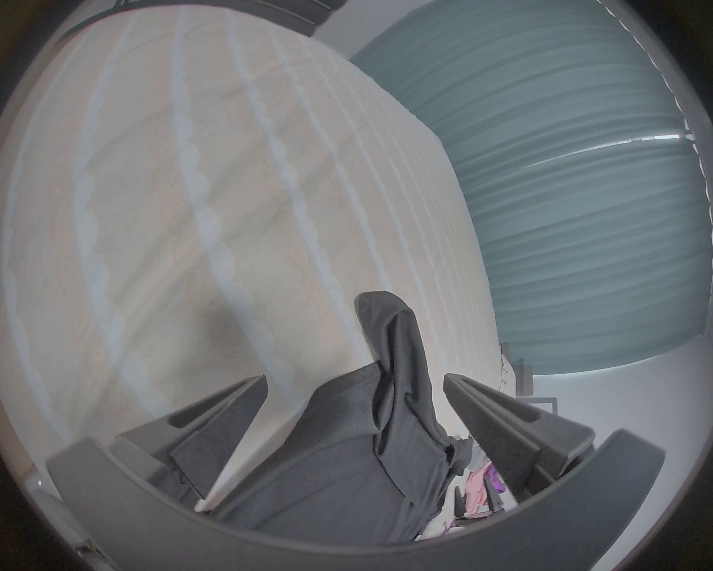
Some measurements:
From the viewpoint of this photo, the surface at (531, 278) is 109.4 centimeters away.
Of the two, the surface at (423, 172) and the surface at (433, 121), the farther is the surface at (433, 121).
The depth of the surface at (320, 231) is 16.7 centimeters.
